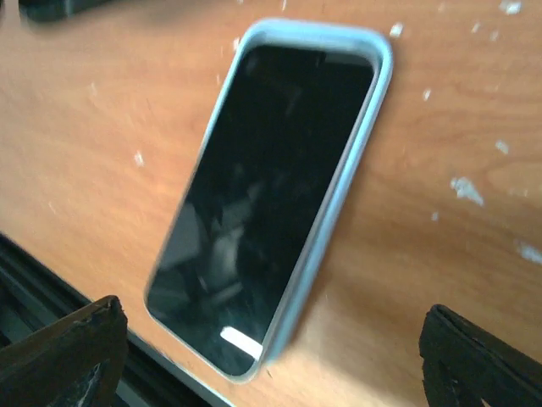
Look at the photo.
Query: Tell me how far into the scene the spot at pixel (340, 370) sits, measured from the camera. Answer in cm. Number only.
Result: 13.5
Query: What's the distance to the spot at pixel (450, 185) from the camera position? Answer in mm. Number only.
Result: 125
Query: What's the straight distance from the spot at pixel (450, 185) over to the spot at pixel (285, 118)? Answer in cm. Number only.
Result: 7.2
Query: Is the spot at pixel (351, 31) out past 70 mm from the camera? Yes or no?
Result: yes
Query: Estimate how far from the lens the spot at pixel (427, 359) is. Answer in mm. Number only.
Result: 92
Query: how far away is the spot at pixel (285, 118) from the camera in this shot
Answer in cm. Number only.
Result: 14.6
